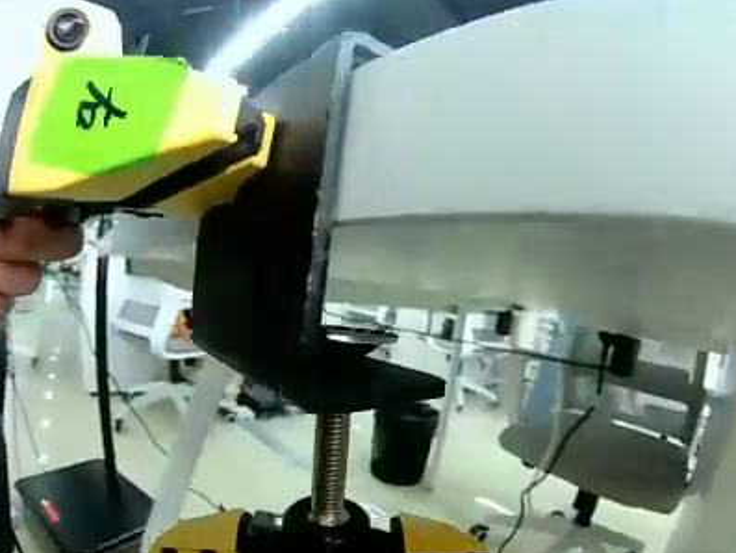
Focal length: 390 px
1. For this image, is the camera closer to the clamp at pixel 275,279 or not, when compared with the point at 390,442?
yes
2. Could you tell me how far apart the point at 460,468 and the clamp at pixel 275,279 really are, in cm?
Roughly 174.0 cm.
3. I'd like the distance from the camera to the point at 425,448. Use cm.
Looks like 136.8 cm.
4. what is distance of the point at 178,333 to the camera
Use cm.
It's about 138.1 cm away.
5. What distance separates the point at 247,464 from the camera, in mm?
Around 1295 mm.
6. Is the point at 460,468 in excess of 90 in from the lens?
no
